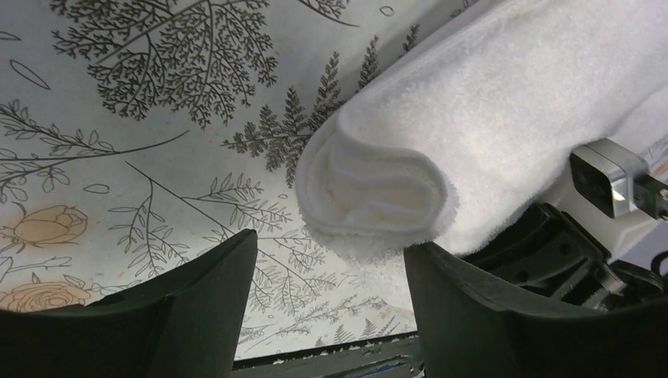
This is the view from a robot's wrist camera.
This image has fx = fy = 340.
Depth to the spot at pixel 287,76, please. 12.2 centimetres, roughly.
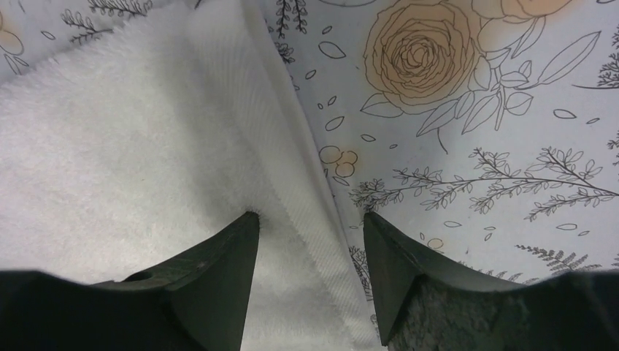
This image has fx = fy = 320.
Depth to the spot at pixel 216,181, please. 13.9 centimetres, roughly.
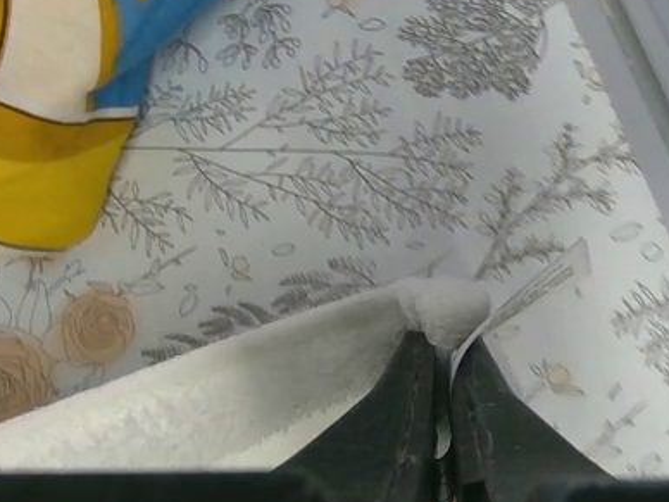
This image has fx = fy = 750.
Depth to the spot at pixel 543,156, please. 26.4 centimetres, roughly.
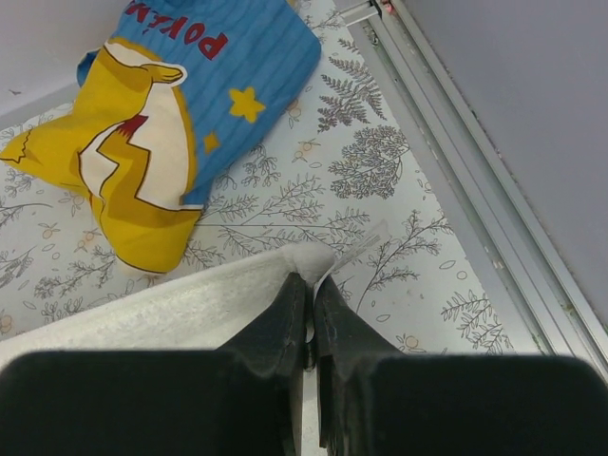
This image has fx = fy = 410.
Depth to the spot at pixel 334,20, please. 35.9 centimetres, roughly.
